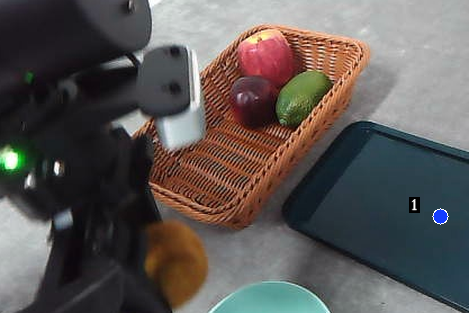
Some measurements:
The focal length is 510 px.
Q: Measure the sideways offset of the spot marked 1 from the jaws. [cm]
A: right by 12.8
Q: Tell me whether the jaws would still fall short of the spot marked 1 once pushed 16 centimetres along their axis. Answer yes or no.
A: Yes.
